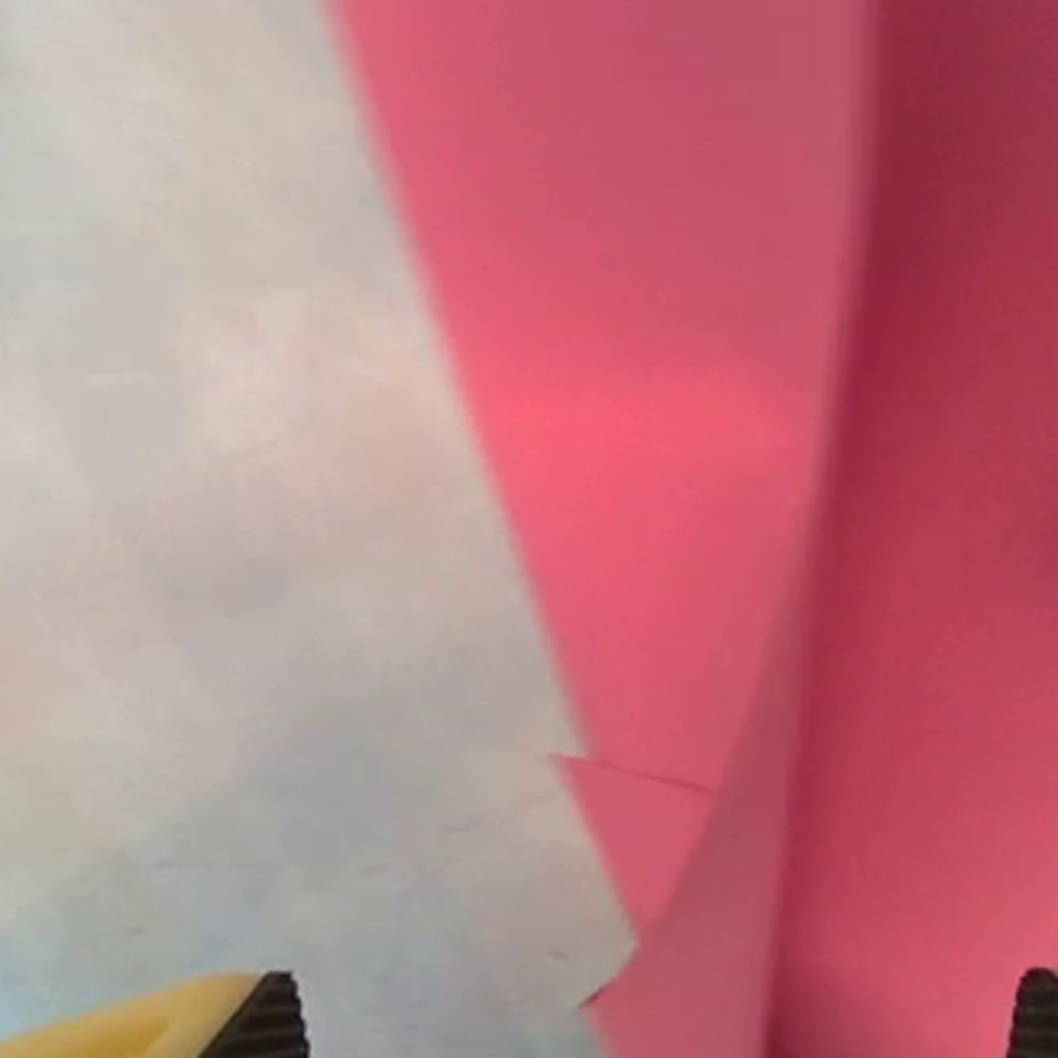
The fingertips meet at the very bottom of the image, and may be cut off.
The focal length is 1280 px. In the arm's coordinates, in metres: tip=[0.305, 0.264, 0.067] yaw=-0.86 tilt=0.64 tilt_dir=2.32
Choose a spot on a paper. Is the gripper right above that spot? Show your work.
Paper: pixel (826, 131)
Spot straight below the gripper: (980, 679)
Gap right in the picture ≈ -0.021 m
Gap up in the picture ≈ 0.054 m
Picture right, in the arm's axes = (cos(yaw), sin(yaw)) = (cos(-0.86), sin(-0.86)) = (0.652, -0.758)
Picture up, in the arm's axes = (-sin(yaw), cos(yaw)) = (0.758, 0.652)
Move = gap right × picture right + gap up × picture up = -0.021 × (0.652, -0.758) + 0.054 × (0.758, 0.652) = (0.027, 0.051) m
New position = tip + move = (0.305, 0.264) + (0.027, 0.051) = (0.332, 0.315) m
Length of the move = √(0.027² + 0.051²) = 0.058 m
Lined up (within 0.02 m)? 0.058 ≥ 0.02, so no
